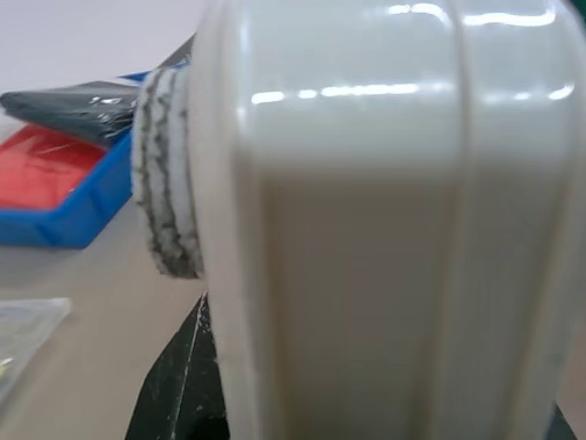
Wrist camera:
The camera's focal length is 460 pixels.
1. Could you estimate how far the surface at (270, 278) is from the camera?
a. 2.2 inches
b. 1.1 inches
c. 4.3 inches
a
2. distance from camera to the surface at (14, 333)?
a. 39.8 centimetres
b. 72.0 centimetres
a
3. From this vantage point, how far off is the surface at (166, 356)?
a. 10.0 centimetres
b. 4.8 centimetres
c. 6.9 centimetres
c
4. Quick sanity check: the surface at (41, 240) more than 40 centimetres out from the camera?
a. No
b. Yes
b
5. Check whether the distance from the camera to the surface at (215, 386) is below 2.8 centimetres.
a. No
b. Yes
a
